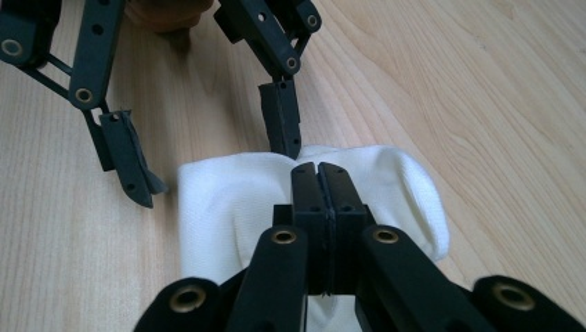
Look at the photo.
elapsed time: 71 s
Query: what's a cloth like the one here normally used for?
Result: A cloth like this is normally used for wiping or drying things.
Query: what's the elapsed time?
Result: 71 s
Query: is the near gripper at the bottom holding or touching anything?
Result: Its closed jaws are over the white cloth and look to be on or gripping it, though the exact contact is hard to see.
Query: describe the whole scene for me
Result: A white cloth lies partly bunched on a light wood-grain surface. A black gripper with closed jaws reaches over it from the bottom, and a second black gripper with open fingers comes in from the top left. Part of what looks like a hand shows at the top edge.
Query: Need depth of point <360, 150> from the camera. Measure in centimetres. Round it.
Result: 13cm.
